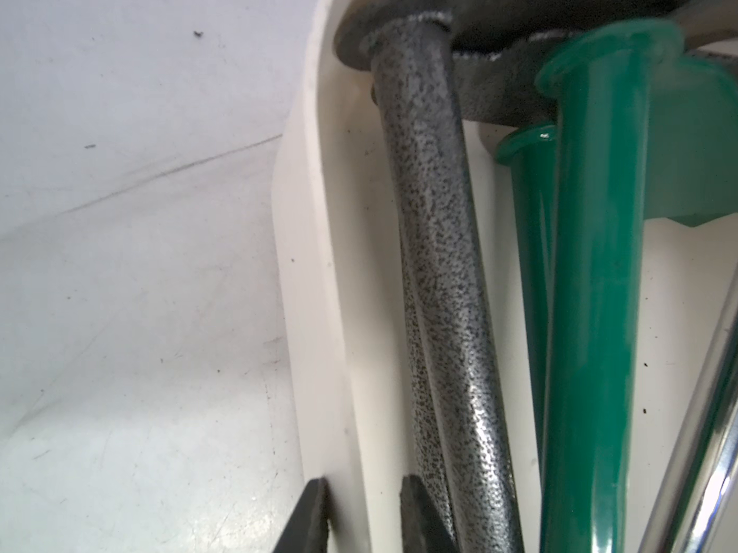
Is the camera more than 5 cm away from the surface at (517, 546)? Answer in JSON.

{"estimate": true}

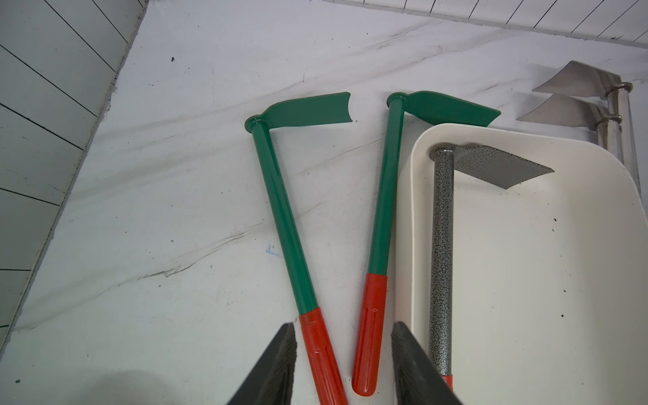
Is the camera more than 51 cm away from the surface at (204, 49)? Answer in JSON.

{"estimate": false}

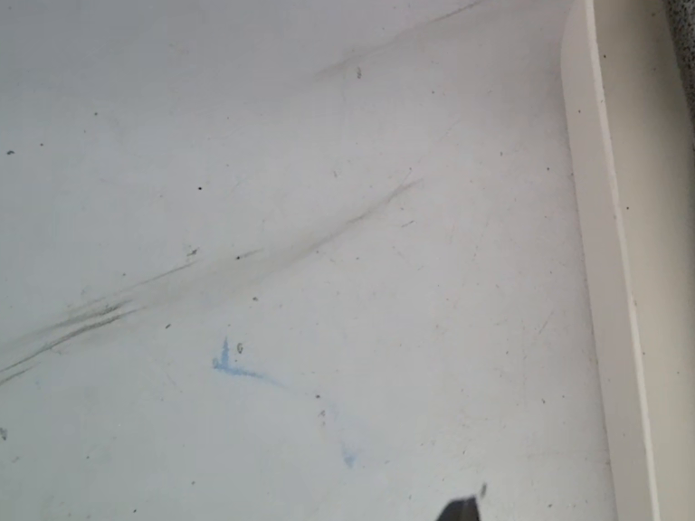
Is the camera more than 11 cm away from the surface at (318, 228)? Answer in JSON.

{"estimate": true}

